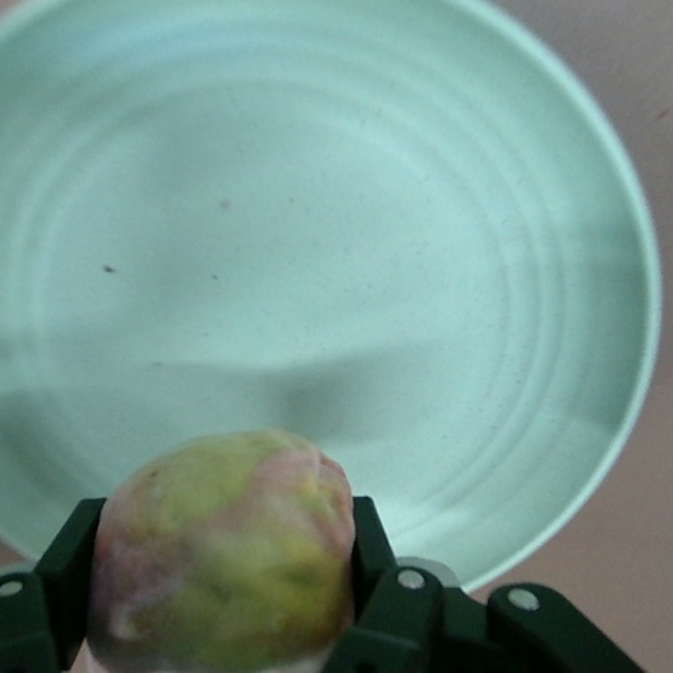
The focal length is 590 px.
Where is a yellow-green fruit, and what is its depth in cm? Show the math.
Location: (225, 537)
Edges: (94, 551), (350, 551)
Apparent span = 350 - 94 = 256 px
Actual span ≈ 5.7 cm
Depth = focal length × actual span / apparent span = 590 × 5.7 / 256 = 13.1 cm
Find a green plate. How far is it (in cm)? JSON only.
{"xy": [228, 187], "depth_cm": 17.6}
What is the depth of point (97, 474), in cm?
22.0
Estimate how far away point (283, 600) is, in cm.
11.7
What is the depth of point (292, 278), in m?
0.187
